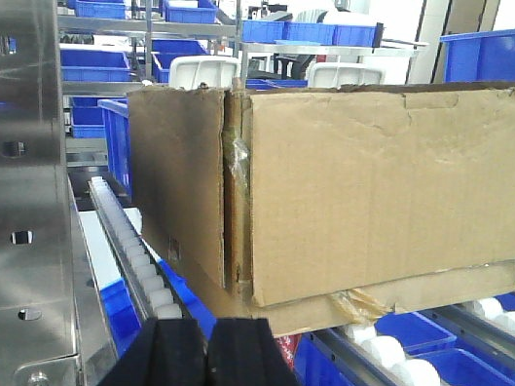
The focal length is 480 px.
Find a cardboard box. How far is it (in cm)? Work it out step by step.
Location: (307, 209)
Endpoints: (324, 90), (327, 326)
Span in pixels = sqrt((327 - 324)^2 + (326 - 90)^2) = 236 px
Actual span ≈ 18.4 cm
Distance = focal length * actual span / span in pixels = 480 * 18.4 / 236 = 37.4 cm
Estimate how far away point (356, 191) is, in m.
0.356
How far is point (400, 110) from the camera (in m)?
0.352
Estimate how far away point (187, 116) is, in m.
0.403
